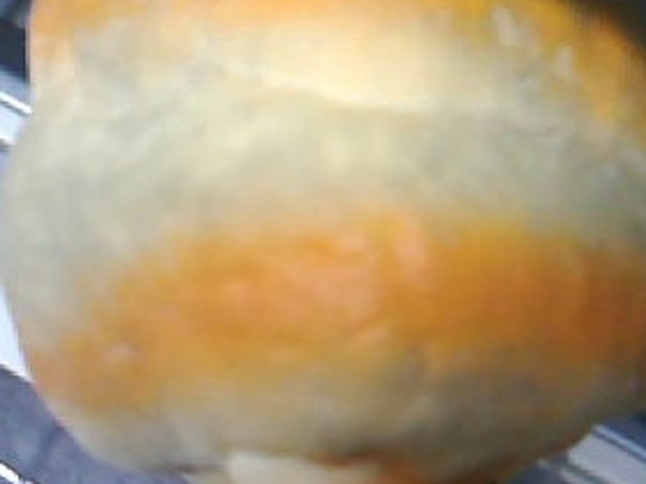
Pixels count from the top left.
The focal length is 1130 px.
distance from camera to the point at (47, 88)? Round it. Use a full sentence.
The point at (47, 88) is at a depth of 4 inches.
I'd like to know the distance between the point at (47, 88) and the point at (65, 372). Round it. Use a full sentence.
In the real scene, the point at (47, 88) and the point at (65, 372) are separated by 1 inch, point to point.
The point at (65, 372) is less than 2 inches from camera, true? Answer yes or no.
No.
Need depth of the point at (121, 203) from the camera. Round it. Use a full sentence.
Looking through the camera, the point at (121, 203) is about 4 inches away.
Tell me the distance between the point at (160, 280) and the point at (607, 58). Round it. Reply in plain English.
Straight-line distance, the point at (160, 280) to the point at (607, 58): 2 inches.
